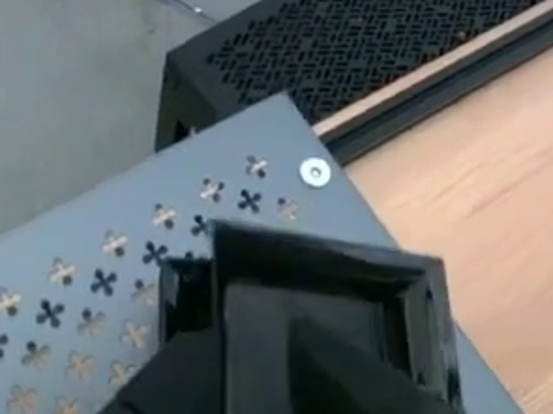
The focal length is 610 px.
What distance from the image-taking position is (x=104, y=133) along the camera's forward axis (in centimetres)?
124.7

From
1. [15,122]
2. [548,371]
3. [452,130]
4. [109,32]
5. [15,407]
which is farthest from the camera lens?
[109,32]

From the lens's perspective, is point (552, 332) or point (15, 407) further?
point (552, 332)

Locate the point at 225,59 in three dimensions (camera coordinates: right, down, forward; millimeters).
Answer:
(-61, -171, 710)

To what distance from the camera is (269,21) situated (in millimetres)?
747

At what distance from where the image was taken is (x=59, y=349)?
0.479 ft

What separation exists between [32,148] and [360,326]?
1.192 meters

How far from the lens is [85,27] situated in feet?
4.397

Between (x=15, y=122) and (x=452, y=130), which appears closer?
(x=452, y=130)

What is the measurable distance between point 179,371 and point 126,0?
144.6 centimetres

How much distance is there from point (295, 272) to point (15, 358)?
7.4cm

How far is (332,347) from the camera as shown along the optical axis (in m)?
0.093

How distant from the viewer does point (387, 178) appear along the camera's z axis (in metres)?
0.369

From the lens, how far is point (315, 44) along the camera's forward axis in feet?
2.456

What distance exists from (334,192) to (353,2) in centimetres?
66.3

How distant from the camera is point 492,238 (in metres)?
0.373

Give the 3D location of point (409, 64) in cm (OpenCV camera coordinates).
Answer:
(15.6, -17.1, 76.8)
